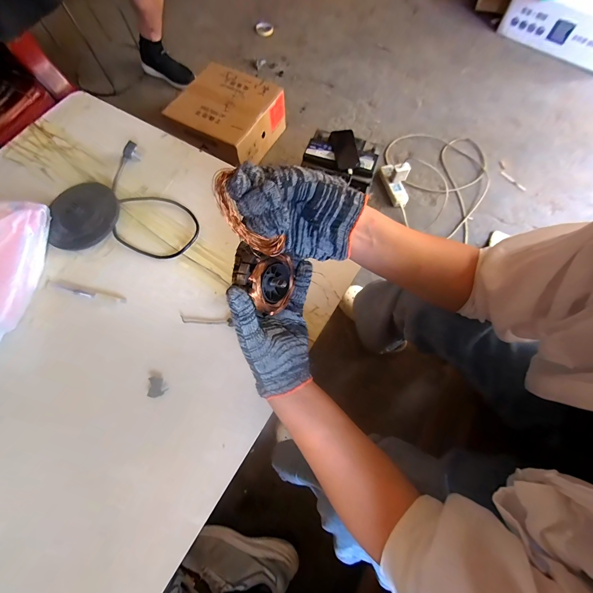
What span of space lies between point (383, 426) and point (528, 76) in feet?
5.206

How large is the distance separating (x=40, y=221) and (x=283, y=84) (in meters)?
1.209

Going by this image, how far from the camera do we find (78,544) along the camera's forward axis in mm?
381

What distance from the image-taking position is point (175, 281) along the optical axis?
1.664 ft

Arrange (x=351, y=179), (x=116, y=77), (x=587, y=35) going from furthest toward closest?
(x=116, y=77)
(x=587, y=35)
(x=351, y=179)

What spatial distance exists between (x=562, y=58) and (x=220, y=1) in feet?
5.404

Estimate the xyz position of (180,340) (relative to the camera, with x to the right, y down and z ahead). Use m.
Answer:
(-0.187, 0.071, 0.468)

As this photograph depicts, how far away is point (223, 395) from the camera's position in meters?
0.446

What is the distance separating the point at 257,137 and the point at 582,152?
3.995 ft

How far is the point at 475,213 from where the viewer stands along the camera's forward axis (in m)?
1.031

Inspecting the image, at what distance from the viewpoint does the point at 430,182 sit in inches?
42.22

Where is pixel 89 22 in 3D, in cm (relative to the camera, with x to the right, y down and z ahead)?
(-93.1, -123.2, 129.9)

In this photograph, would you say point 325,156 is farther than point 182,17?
No

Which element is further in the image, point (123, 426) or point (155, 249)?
point (155, 249)

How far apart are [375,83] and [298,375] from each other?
4.601 ft

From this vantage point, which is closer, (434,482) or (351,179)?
(434,482)

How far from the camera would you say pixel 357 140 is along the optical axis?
0.944 metres

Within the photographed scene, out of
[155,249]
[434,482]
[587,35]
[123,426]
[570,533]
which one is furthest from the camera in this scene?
[587,35]

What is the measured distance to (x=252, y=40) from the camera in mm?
1414

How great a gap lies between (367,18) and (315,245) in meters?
1.744

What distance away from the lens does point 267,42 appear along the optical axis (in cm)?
142.7

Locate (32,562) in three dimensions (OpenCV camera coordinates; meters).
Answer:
(-0.339, 0.342, 0.371)

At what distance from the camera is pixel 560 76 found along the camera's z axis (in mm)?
1240
